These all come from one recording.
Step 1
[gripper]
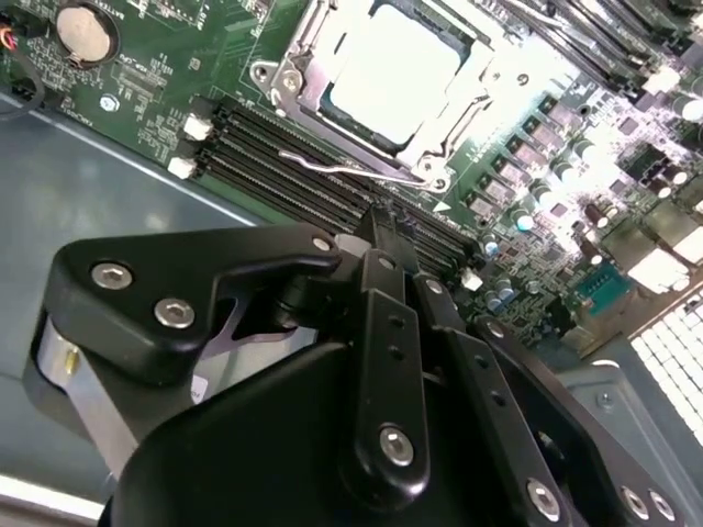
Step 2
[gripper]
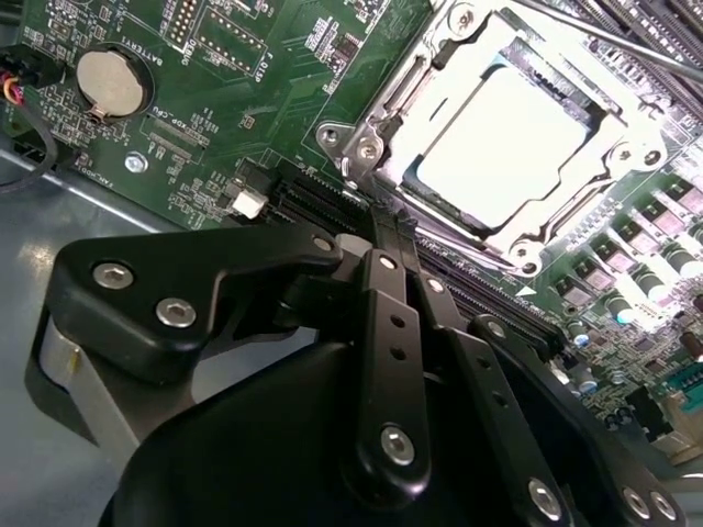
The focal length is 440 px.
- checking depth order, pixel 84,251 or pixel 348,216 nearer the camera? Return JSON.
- {"result": "pixel 84,251"}
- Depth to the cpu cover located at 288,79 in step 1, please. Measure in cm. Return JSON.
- {"result_cm": 17.8}
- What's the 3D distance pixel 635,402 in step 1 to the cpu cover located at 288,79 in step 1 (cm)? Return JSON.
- {"result_cm": 20.5}
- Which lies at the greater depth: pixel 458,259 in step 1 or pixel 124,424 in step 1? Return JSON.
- {"result": "pixel 458,259 in step 1"}
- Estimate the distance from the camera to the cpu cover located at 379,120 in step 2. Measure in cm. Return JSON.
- {"result_cm": 13.7}
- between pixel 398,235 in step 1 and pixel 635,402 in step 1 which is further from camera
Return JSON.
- {"result": "pixel 635,402 in step 1"}
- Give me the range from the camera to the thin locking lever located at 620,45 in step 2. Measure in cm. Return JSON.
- {"result_cm": 12.6}
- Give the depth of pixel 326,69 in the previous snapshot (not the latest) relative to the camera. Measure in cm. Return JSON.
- {"result_cm": 17.4}
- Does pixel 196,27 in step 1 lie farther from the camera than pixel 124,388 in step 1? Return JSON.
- {"result": true}
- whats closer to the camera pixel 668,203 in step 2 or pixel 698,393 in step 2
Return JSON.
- {"result": "pixel 668,203 in step 2"}
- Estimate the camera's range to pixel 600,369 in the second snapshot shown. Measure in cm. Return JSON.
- {"result_cm": 20.5}
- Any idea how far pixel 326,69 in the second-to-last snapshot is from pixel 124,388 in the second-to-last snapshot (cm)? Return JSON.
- {"result_cm": 14.6}
